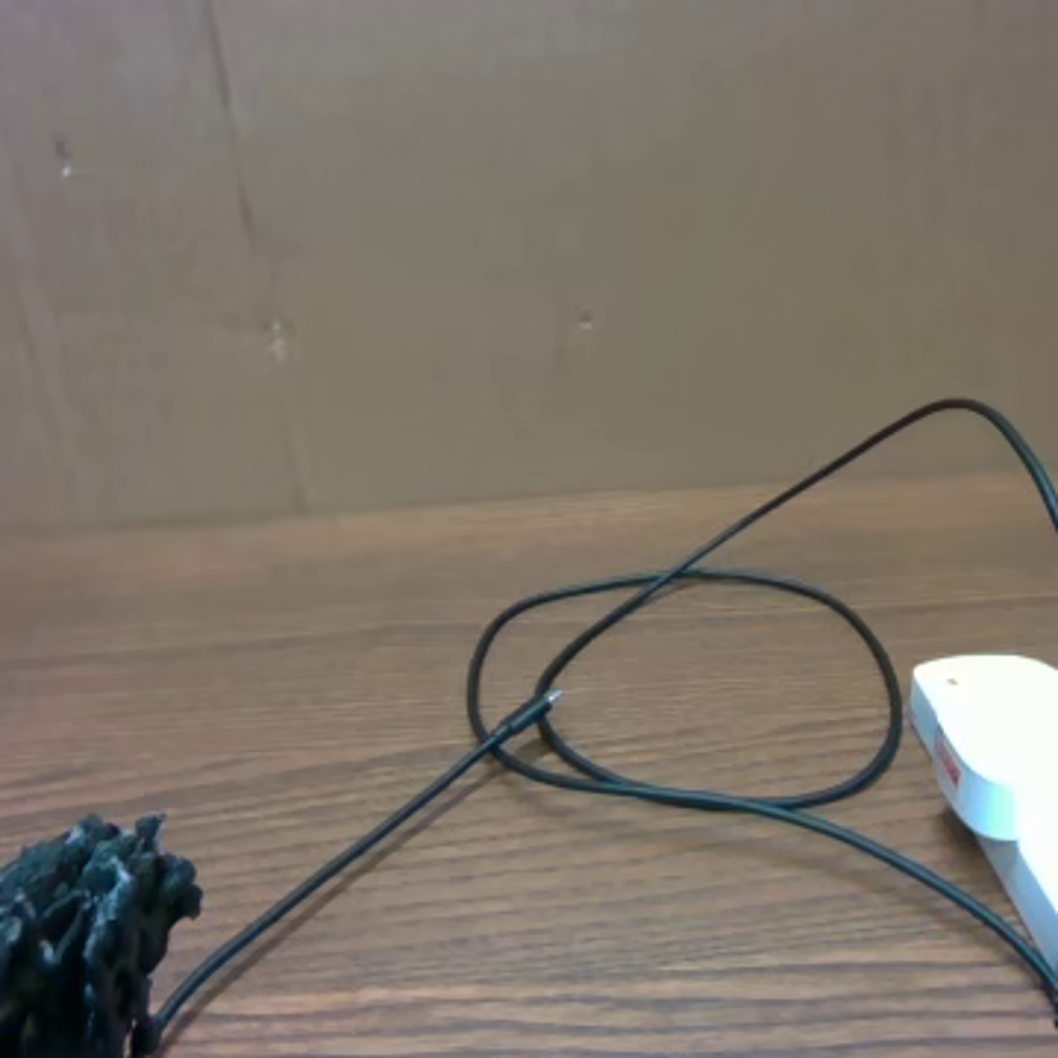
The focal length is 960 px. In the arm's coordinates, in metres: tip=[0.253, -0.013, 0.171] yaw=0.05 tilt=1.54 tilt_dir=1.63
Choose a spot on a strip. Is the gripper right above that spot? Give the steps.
Strip: pixel (1024, 747)
Where the gripper would land: below the image
Error right in the image ≈ 0.117 m
Error up in the image ≈ 0.169 m
Image right, in the arm's axes = (cos(yaw), sin(yaw)) = (cos(0.05), sin(0.05)) = (0.999, 0.050)
Image up, in the arm's axes = (-sin(yaw), cos(yaw)) = (-0.050, 0.999)
Move = error right × image right + error up × image up = 0.117 × (0.999, 0.050) + 0.169 × (-0.050, 0.999) = (0.108, 0.175) m
Target = tip + move = (0.253, -0.013) + (0.108, 0.175) = (0.361, 0.162) m
Distance to move = √(0.108² + 0.175²) = 0.206 m
Lined up (within 0.02 m)? 0.206 ≥ 0.02, so no
